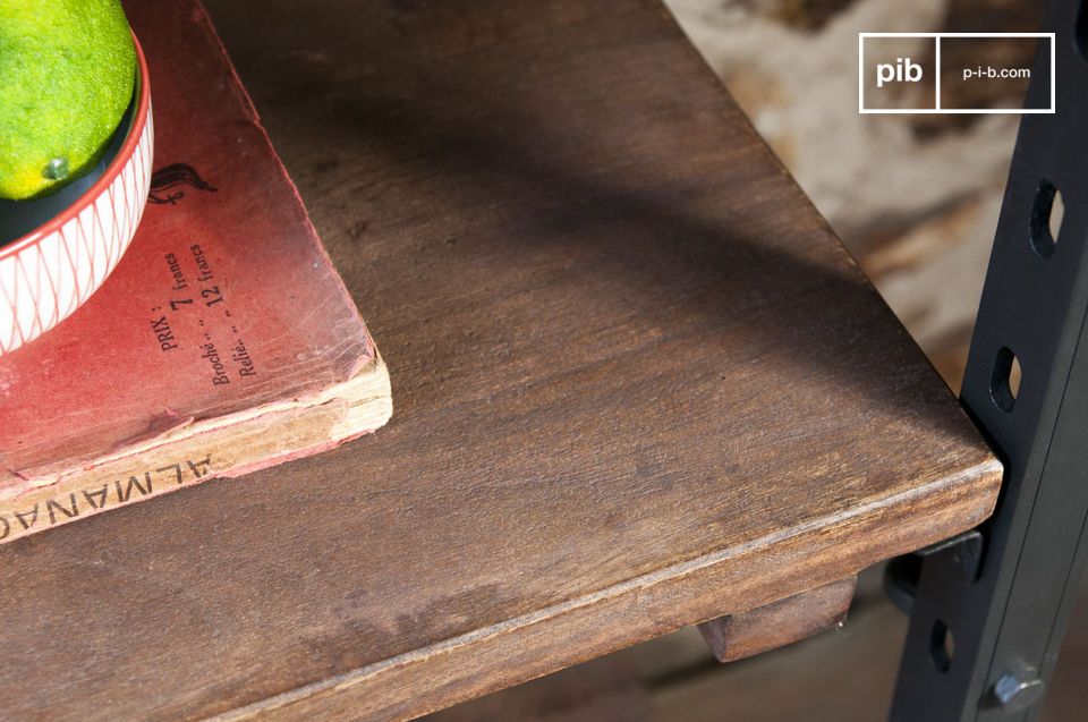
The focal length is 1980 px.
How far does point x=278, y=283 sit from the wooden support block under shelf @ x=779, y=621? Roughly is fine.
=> 21 centimetres.
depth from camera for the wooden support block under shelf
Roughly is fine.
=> 69 centimetres.
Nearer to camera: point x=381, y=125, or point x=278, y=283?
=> Point x=278, y=283.
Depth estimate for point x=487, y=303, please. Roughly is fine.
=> 70 centimetres.
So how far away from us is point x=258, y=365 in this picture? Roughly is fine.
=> 64 centimetres.
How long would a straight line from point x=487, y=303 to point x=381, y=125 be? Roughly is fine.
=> 10 centimetres.
